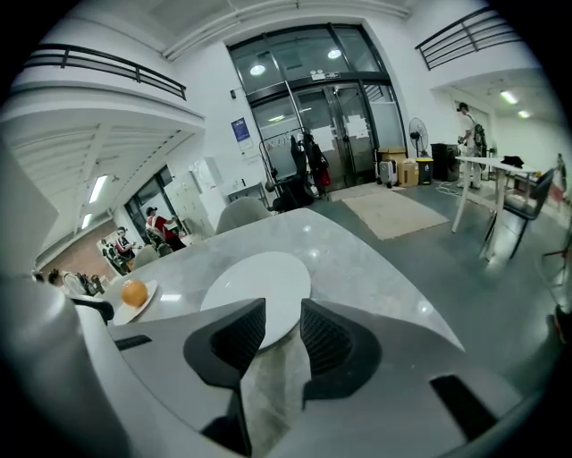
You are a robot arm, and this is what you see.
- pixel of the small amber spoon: not in frame
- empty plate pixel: 259,286
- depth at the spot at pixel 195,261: 33 cm
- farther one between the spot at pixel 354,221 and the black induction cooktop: not in this picture
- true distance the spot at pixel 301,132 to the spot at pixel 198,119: 222 cm
